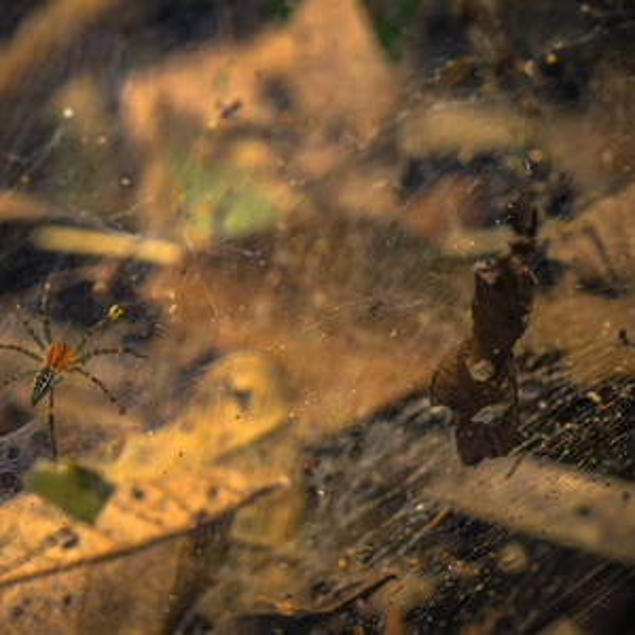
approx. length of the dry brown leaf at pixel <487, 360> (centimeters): 3.3
